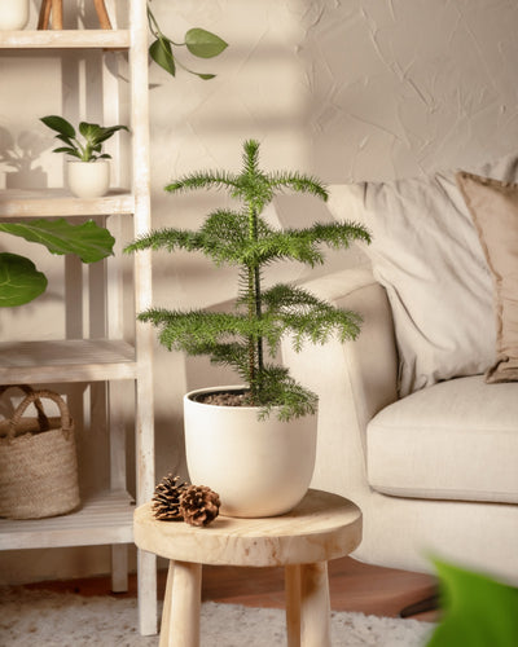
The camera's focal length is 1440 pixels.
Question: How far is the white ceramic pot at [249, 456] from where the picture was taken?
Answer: roughly 73 inches

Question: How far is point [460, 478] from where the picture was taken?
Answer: roughly 86 inches

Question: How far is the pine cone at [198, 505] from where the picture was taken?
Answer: roughly 71 inches

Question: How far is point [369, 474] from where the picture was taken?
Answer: roughly 88 inches

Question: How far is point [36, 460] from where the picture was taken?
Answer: roughly 97 inches

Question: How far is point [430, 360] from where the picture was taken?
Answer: roughly 96 inches

